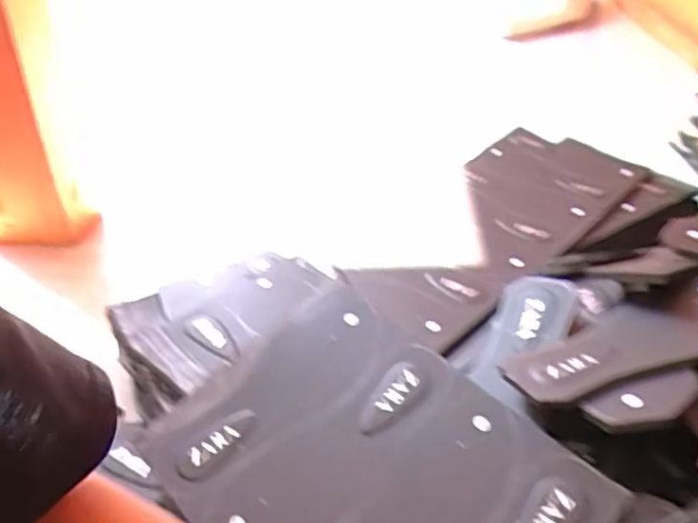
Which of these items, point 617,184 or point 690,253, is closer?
point 690,253

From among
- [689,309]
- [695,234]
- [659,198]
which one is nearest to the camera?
[689,309]

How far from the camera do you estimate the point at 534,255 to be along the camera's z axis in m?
0.828

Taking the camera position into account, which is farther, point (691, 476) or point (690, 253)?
point (690, 253)

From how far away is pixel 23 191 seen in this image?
3.301 ft

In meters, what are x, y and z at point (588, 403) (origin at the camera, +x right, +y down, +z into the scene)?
(0.197, 0.117, 0.512)

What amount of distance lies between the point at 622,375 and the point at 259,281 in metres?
0.429

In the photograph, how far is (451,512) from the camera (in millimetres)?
500

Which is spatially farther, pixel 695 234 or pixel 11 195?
pixel 11 195

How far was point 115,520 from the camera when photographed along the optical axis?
1.175 ft

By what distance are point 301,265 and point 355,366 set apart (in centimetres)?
24.4

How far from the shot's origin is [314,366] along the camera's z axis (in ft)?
1.989

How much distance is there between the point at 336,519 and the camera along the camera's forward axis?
51.6 cm

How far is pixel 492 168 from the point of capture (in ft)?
3.399

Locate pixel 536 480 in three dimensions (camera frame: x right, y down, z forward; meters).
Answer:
(0.149, 0.175, 0.498)

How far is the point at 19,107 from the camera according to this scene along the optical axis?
0.915 metres

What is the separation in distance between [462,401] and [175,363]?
30.5cm

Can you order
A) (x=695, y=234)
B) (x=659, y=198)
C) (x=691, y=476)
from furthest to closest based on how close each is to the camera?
1. (x=659, y=198)
2. (x=695, y=234)
3. (x=691, y=476)

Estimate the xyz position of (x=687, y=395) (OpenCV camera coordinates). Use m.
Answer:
(0.269, 0.107, 0.492)

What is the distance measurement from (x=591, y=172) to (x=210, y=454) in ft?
2.503

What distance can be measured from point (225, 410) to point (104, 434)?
0.852 ft

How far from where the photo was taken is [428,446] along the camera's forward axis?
1.778ft

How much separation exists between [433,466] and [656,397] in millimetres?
191
